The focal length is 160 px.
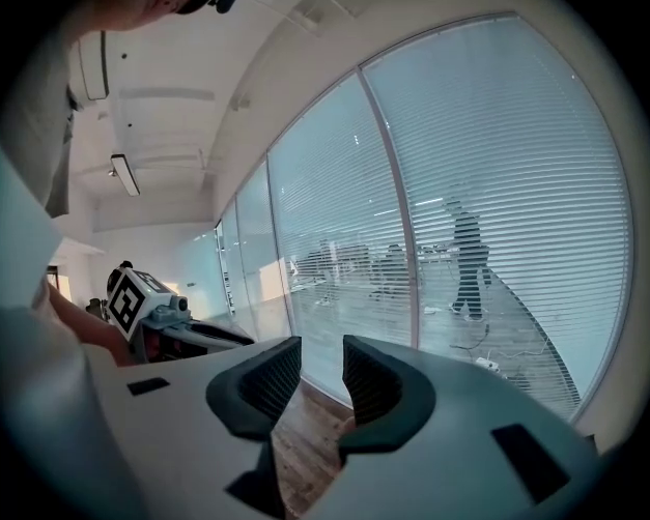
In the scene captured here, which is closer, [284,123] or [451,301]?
[451,301]

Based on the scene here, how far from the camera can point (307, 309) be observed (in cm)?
121.4

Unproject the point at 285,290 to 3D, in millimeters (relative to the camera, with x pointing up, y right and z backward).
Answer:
(-282, -361, -1394)

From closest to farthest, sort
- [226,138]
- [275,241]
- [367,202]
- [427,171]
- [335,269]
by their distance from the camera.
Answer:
[427,171] < [367,202] < [335,269] < [275,241] < [226,138]

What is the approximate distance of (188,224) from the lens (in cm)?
297.1

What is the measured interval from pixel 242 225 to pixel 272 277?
1016mm

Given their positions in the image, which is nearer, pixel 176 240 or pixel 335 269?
pixel 335 269

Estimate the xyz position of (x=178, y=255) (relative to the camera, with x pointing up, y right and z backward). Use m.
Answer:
(0.106, -3.363, -2.801)

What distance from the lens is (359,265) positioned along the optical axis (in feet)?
2.77

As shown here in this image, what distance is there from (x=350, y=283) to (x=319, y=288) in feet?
0.88

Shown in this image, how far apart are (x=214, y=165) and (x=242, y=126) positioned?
1316 mm

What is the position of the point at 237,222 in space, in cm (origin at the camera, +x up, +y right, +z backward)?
(56.5, -129.5, -211.0)

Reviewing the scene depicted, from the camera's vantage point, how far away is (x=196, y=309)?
2.99m

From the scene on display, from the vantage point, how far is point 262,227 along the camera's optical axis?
1555mm

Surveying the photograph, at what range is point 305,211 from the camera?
1.09m

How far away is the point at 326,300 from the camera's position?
105.4 cm

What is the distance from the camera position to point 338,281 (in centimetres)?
95.7

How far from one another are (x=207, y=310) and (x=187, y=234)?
1900mm

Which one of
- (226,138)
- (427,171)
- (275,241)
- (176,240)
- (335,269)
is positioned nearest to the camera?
(427,171)

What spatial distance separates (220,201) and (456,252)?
3739 mm

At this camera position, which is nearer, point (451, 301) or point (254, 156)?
point (451, 301)

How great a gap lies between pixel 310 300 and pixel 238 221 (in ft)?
5.59

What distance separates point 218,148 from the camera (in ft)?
7.04
